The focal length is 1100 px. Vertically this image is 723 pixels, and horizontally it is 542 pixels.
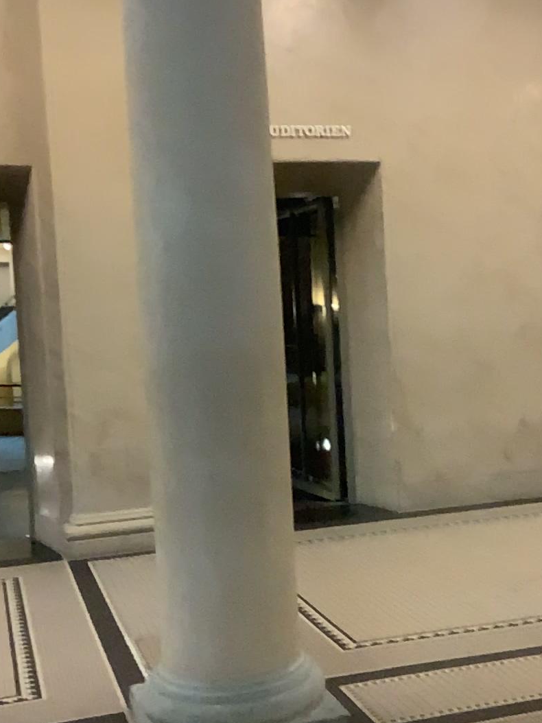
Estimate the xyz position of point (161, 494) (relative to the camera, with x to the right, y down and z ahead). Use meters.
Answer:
(-0.39, 0.48, 3.98)

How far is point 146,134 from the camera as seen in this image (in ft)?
12.5

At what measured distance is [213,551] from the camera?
3.99 m

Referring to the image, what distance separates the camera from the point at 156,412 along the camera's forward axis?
12.9ft

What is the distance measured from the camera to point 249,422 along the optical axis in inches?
158

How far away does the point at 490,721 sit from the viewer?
13.1 ft

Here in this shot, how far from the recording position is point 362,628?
489 centimetres

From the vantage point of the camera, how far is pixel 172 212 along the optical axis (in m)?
3.88

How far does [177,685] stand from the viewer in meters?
4.01

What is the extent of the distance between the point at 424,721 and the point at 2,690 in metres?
1.83

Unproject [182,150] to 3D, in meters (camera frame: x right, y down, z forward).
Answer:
(-0.31, -0.74, 3.88)

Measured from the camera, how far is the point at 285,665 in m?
4.09

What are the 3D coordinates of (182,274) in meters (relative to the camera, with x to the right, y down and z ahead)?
(-0.31, -0.31, 3.90)
